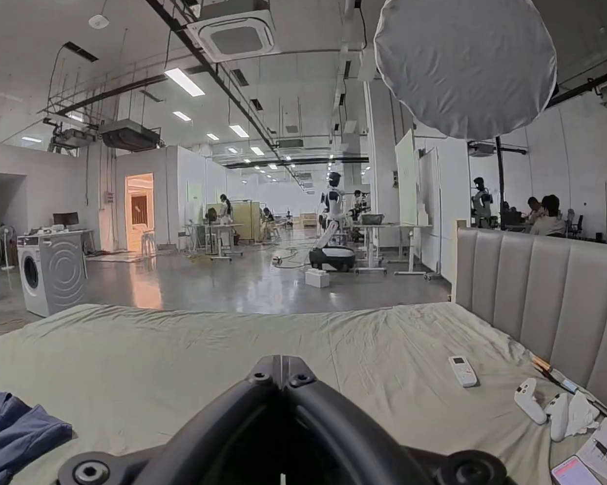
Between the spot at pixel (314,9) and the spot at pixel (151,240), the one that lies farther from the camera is the spot at pixel (151,240).
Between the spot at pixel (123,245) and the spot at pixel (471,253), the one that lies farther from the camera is the spot at pixel (123,245).
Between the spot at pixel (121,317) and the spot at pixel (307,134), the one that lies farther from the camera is the spot at pixel (307,134).
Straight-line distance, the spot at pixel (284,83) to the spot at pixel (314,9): 2.8 meters.
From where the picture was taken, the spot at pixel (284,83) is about 6.9 meters away.
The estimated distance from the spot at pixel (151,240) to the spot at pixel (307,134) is 5.1 meters.
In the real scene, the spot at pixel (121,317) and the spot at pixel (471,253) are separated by 1.5 meters, point to point.
